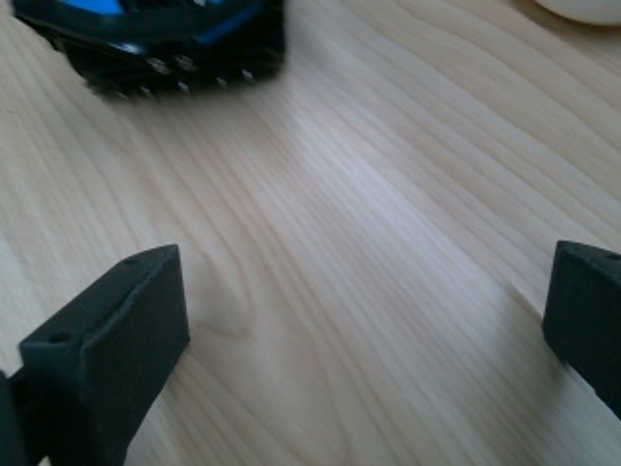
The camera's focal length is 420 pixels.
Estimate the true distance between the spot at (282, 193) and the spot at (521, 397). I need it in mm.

78 mm

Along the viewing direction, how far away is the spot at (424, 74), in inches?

5.4 in

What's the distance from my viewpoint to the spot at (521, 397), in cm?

9.2 cm

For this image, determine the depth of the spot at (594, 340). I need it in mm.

71 mm

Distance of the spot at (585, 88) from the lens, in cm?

13.1 cm

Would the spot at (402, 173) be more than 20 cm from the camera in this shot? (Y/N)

N

